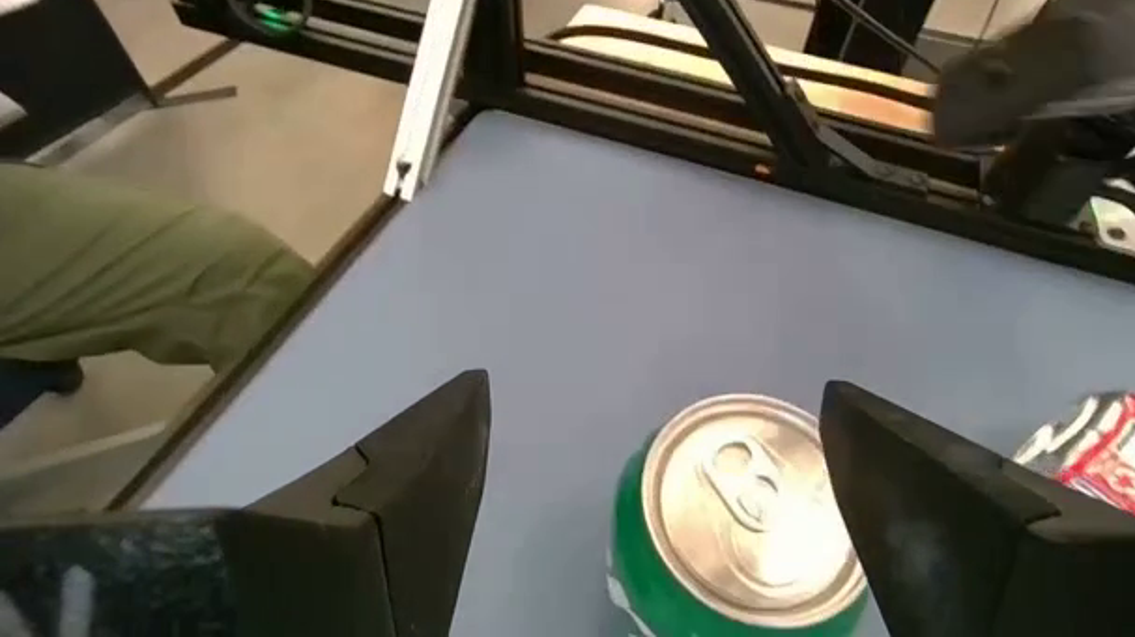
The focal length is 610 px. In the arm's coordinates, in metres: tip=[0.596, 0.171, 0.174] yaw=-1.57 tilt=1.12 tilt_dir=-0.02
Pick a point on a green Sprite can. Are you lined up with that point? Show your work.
Green Sprite can: at (733, 563)
Going straight down, the gripper lands at: (640, 507)
Error right in the picture ≈ 0.020 m
Error up in the picture ≈ -0.012 m
Picture right, in the arm's axes = (cos(yaw), sin(yaw)) = (cos(-1.57), sin(-1.57)) = (0.001, -1.000)
Picture up, in the arm's axes = (-sin(yaw), cos(yaw)) = (1.000, 0.001)
Move = error right · picture right + error up · picture up = 0.020 · (0.001, -1.000) + (-0.012) · (1.000, 0.001) = (-0.012, -0.020) m
Goal = tip + move = (0.596, 0.171) + (-0.012, -0.020) = (0.584, 0.151) m
Length of the move = √((-0.012)² + (-0.020)²) = 0.023 m
Lined up (within 0.02 m)? 0.023 ≥ 0.02, so no
